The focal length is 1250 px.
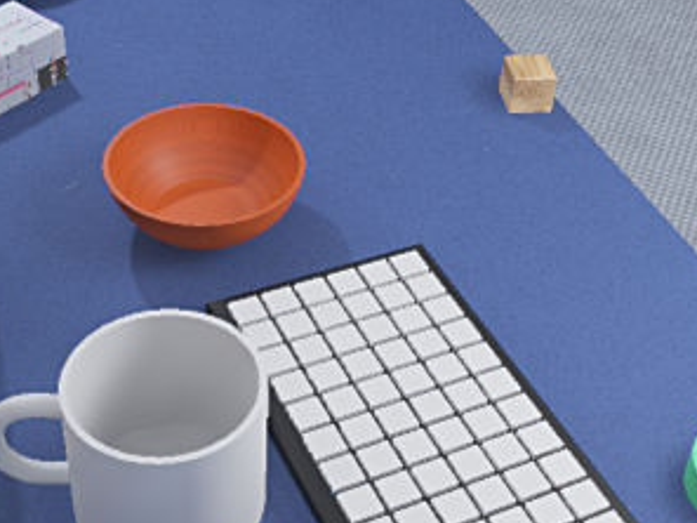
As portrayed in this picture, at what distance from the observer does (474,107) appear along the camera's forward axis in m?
0.830

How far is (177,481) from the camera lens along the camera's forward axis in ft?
1.663

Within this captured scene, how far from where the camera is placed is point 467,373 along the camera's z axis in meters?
0.626

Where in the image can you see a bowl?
(203, 173)

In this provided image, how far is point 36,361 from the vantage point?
2.095 feet

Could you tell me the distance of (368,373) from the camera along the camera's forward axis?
2.041 feet

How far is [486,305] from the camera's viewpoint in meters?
0.688

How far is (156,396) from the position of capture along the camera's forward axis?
0.594 metres

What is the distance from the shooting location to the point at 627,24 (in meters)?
2.280
